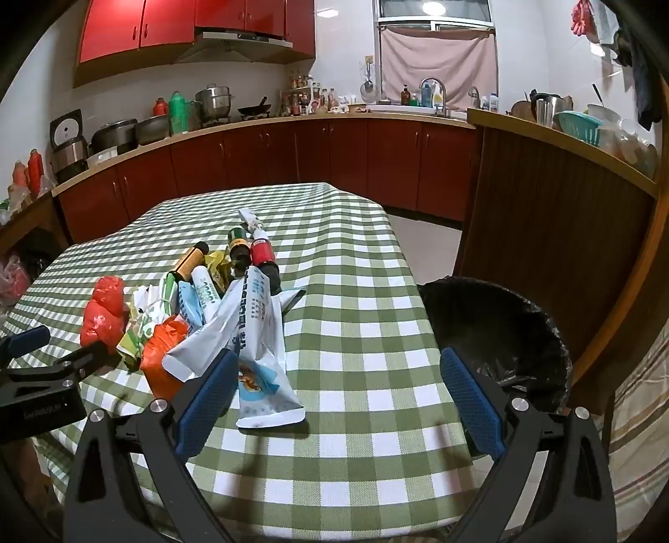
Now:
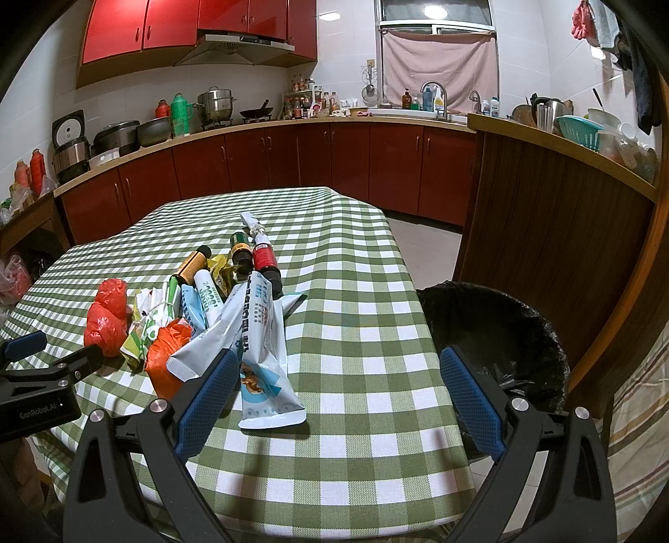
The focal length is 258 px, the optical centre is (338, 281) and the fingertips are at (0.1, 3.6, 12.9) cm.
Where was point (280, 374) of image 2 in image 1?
[279, 371]
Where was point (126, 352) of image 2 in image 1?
[122, 350]
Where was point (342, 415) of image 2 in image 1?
[342, 413]
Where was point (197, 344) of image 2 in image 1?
[194, 341]
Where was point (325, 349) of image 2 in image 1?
[324, 345]
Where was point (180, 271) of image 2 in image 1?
[177, 267]
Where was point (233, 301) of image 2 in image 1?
[231, 297]
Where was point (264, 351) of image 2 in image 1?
[262, 348]
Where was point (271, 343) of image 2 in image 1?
[269, 339]
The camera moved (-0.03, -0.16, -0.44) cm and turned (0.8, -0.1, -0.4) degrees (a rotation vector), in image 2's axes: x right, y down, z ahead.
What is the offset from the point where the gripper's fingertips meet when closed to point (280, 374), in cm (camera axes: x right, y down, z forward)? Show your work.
In image 1: (279, 371)
Lens distortion: small
With the camera's turn undone = (279, 371) rotated by (-0.8, 0.1, 0.4) degrees = (279, 375)
Parallax in x = 279 - 280 = -1 px, too small to triangulate
Estimated depth ≈ 13.7 cm
Right of the camera ≈ -3.2 cm
Down from the camera ≈ 5.2 cm
From the fingertips = (right, down, depth) - fingertips = (-3.2, 5.2, 13.7) - (0.1, 3.6, 12.9) = (-3.3, 1.6, 0.8) cm
Between the fingers? maybe
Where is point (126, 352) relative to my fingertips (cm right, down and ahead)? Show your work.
In image 1: (122, 350)
Lens distortion: too large to triangulate
Estimated depth ≈ 14.7 cm
Right of the camera ≈ -16.8 cm
Down from the camera ≈ 5.6 cm
From the fingertips = (right, down, depth) - fingertips = (-16.8, 5.6, 14.7) - (0.1, 3.6, 12.9) = (-16.9, 2.0, 1.8) cm
Between the fingers? no
